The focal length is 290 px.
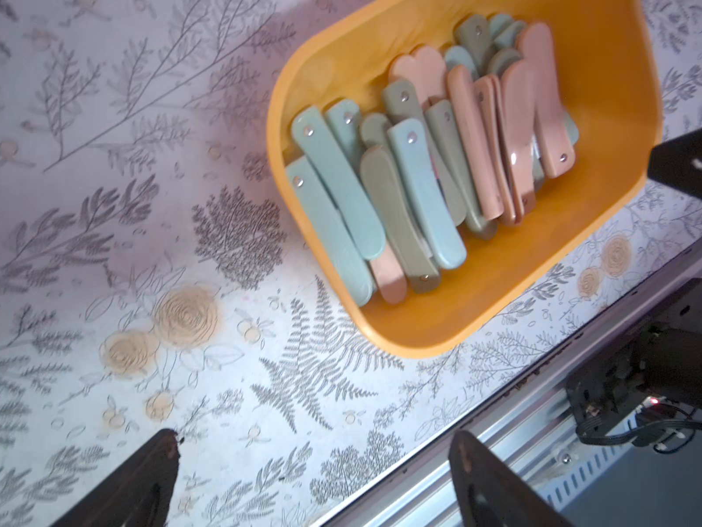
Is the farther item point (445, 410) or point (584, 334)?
point (584, 334)

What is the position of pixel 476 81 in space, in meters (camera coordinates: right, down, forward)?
(0.084, -0.116, 0.216)

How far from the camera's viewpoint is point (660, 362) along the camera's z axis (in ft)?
1.004

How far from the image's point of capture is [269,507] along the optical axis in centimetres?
21.1

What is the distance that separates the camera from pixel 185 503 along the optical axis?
188 millimetres

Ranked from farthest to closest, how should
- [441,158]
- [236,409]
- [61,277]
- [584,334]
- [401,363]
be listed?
[584,334] > [401,363] > [441,158] > [236,409] > [61,277]

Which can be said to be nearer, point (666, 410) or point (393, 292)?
point (393, 292)

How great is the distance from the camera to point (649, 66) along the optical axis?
20.8 centimetres

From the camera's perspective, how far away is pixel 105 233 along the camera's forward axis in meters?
0.163

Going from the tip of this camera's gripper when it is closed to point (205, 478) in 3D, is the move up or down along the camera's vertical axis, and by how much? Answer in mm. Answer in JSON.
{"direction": "down", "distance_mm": 88}

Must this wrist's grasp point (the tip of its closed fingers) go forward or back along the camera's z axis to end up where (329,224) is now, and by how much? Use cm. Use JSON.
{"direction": "forward", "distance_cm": 8.9}

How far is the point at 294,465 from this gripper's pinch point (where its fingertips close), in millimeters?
156

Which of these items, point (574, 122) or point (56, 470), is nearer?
point (56, 470)

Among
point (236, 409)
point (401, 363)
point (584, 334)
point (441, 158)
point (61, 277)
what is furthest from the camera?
point (584, 334)

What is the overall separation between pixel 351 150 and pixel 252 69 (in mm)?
80

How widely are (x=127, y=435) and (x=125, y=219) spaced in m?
0.130

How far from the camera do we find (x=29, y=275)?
0.151 m

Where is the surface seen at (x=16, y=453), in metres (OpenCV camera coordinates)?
(-0.201, 0.107, 0.152)

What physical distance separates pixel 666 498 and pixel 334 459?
0.419 metres

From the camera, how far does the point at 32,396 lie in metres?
0.154

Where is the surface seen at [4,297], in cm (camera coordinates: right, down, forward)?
(-19.8, 1.8, 14.7)

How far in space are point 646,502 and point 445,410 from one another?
0.300 metres

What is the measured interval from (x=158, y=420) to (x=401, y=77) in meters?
0.266

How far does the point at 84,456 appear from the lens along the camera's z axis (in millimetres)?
165

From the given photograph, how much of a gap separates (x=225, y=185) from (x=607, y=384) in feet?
1.272

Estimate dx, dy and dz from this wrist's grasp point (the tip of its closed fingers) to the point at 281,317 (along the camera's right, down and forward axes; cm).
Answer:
(-4.0, -1.7, 11.2)

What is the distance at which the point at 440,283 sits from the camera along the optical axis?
0.217 metres
